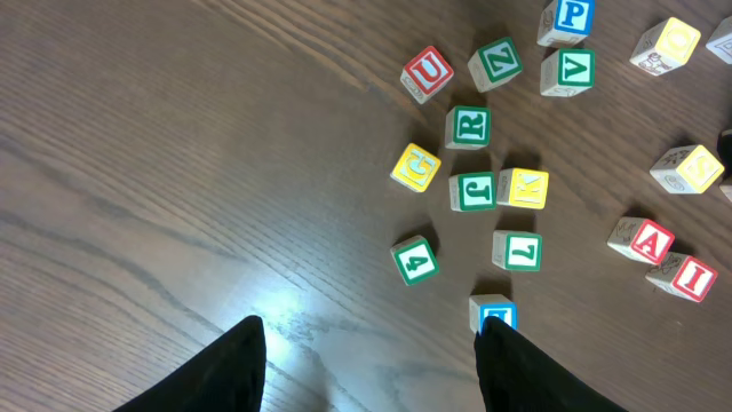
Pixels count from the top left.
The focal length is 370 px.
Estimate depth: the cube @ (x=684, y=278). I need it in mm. 304 mm
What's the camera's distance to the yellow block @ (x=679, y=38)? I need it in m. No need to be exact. 0.30 m
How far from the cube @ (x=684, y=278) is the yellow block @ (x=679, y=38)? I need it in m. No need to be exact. 0.20 m
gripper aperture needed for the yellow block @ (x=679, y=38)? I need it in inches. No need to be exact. 1 in
